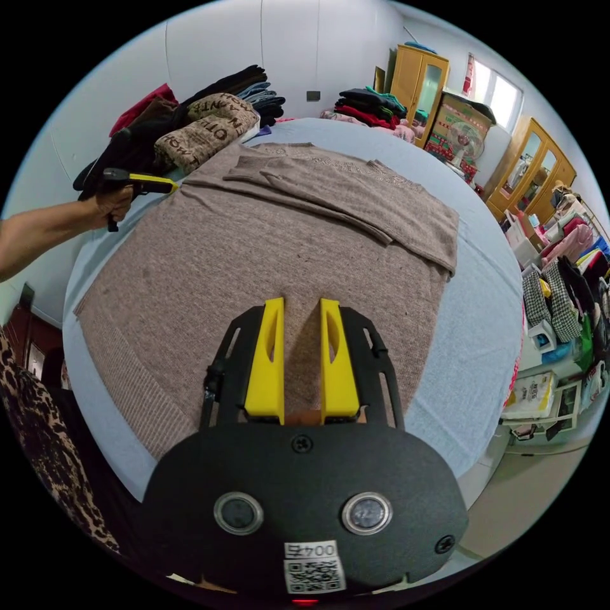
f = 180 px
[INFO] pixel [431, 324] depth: 15 cm
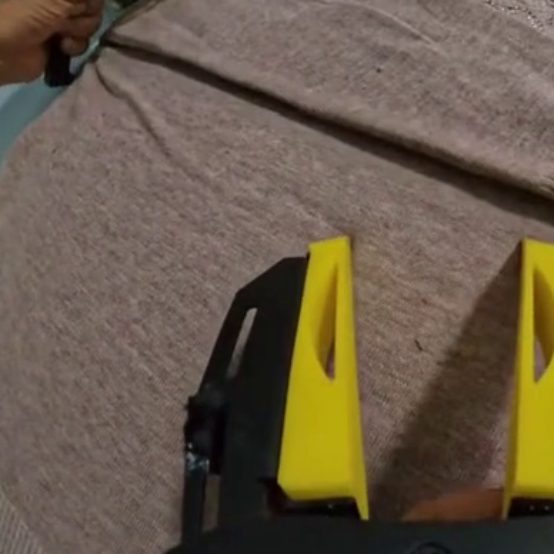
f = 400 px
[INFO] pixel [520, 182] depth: 14 cm
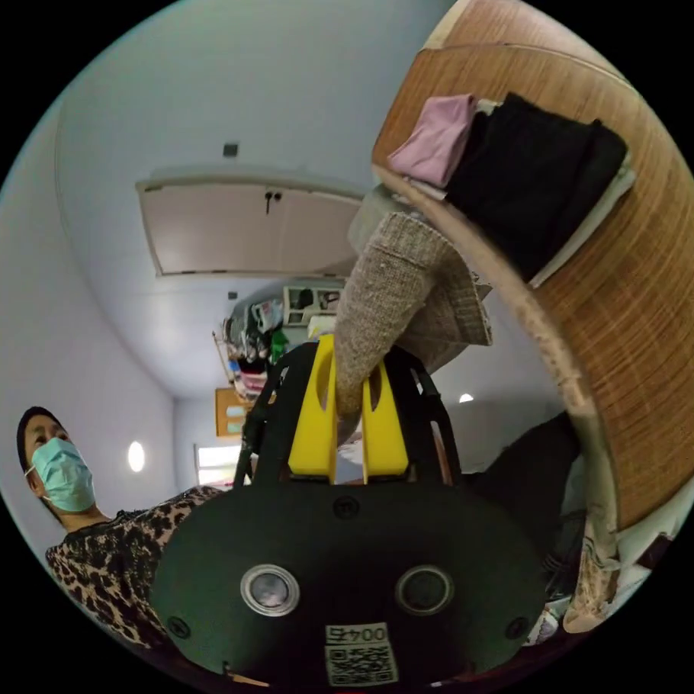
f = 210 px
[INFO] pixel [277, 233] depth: 160 cm
